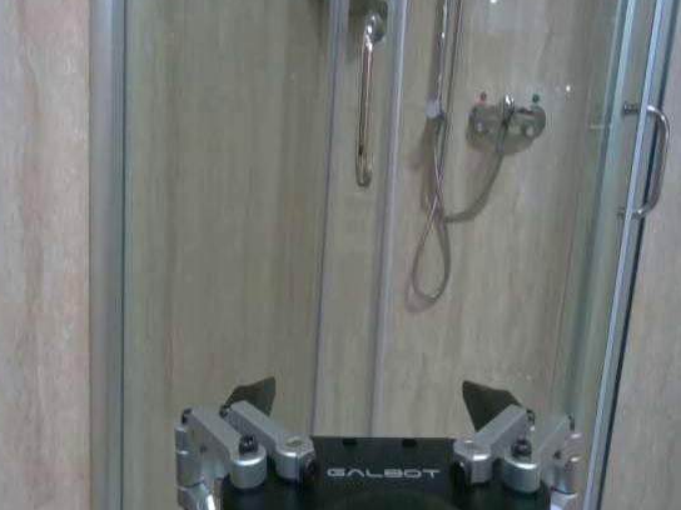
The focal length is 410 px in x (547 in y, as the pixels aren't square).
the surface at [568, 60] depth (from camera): 104.4 centimetres
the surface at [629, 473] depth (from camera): 106.2 centimetres
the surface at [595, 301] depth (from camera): 106.4 centimetres
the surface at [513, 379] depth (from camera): 116.6 centimetres
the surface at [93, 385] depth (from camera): 61.1 centimetres
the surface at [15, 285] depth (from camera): 50.7 centimetres
